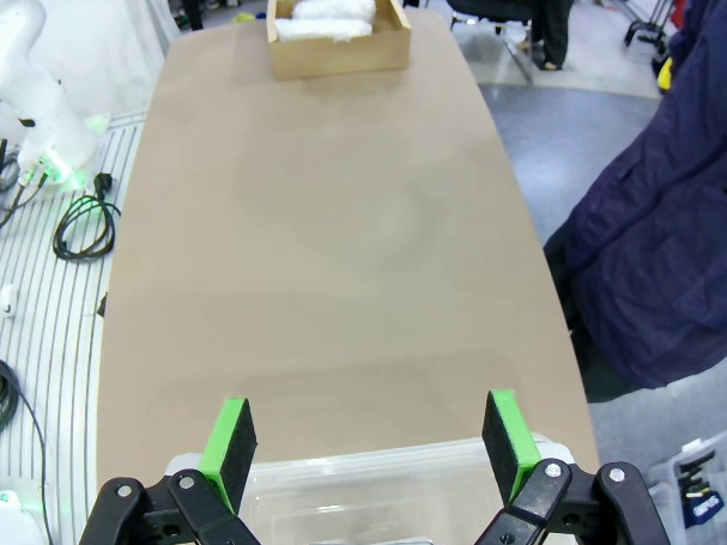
**Question:** The surface at [310, 266] is how far from the wrapped clocks @ [329, 16]?
**Answer:** ~50.5 centimeters

**Question:** The surface at [478, 494] is how far from the surface at [397, 376]?
**Answer:** ~16.2 centimeters

**Question:** The surface at [424, 108] is how far from the surface at [707, 229]?
**Answer:** ~47.5 centimeters

**Question:** The surface at [165, 320] is how far from the surface at [66, 48]?
**Answer:** ~169.6 centimeters

**Question:** How far does the camera sit from the wrapped clocks @ [329, 16]?
**Answer:** ~72.3 centimeters

**Question:** Depth reading at the surface at [424, 108]?
**Answer:** ~69.1 centimeters

**Question:** Judging by depth only, is the surface at [66, 48] nearer to the viewer than the surface at [310, 266]? Write 1 for yes and 0 for no.
**Answer:** 0

**Question:** How far into the scene is the surface at [397, 376], counting from the camera?
**Answer:** ~48.2 centimeters

